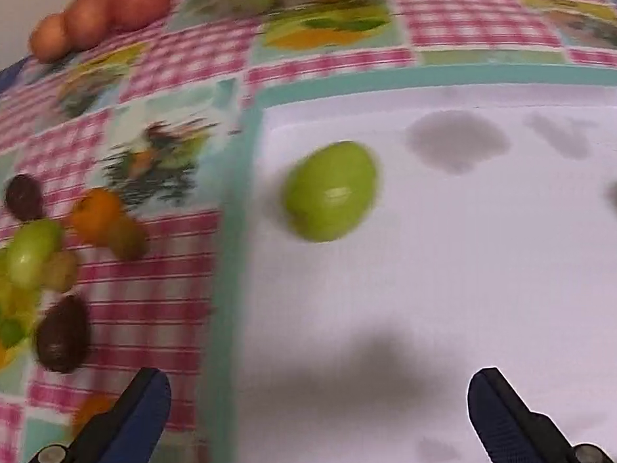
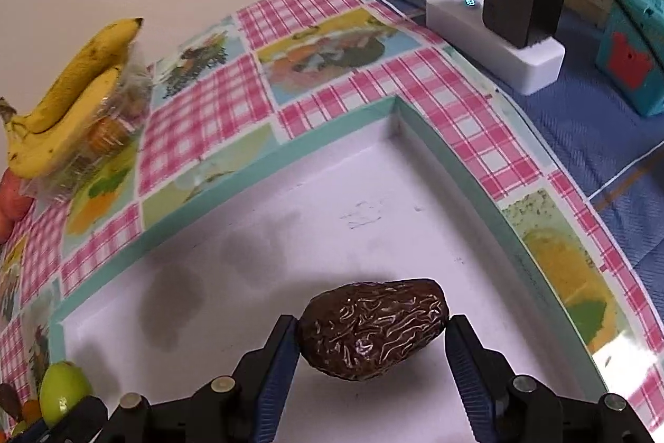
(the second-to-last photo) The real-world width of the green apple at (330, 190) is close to 5.1 centimeters.
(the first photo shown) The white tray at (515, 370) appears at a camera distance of 15.1 centimeters.
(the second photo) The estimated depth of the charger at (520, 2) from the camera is 14.2 centimeters.
